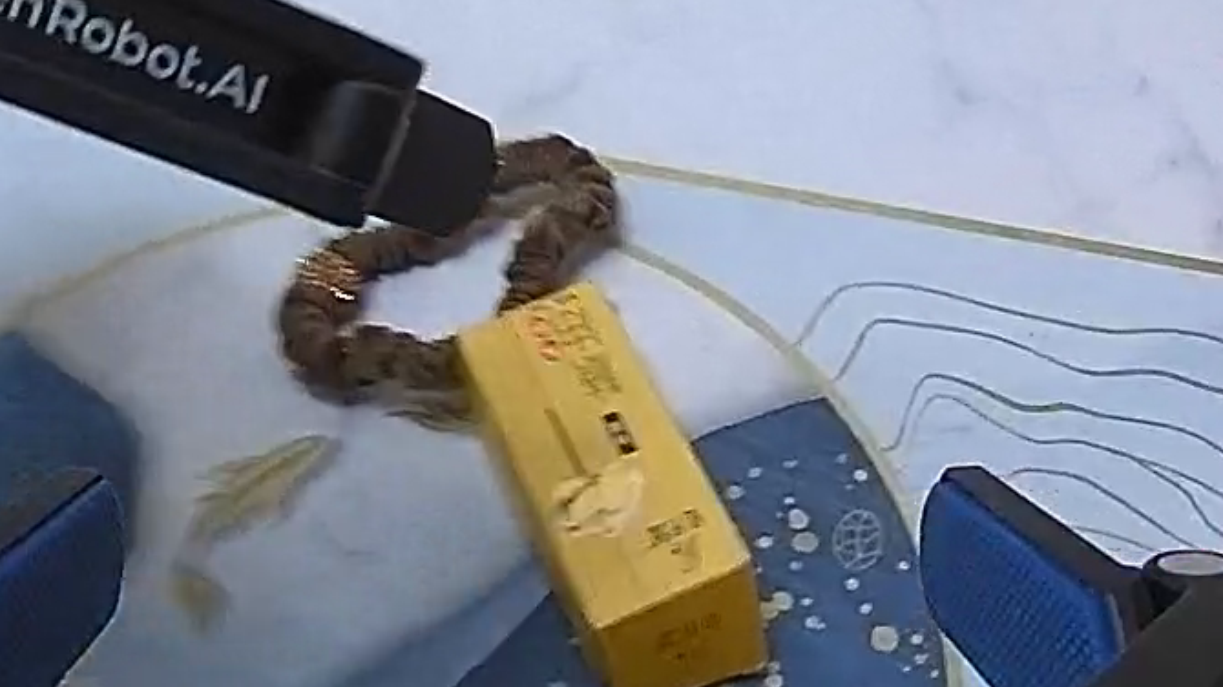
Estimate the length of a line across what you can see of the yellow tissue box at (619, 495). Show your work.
Actual span ≈ 3.4 cm
Edges: (530, 536), (698, 460)
Apparent span = √((698 − 530)² + (536 − 460)²) = 184 px
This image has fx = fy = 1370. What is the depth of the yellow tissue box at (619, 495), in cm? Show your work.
Depth = focal length × actual span / apparent span = 1370 × 3.4 / 184 = 25.3 cm
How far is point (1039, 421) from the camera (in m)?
0.279
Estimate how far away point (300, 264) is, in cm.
32.3
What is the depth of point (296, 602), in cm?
26.6
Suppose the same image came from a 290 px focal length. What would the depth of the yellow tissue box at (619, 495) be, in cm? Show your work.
Depth = focal length × actual span / apparent span = 290 × 3.4 / 184 = 5.4 cm
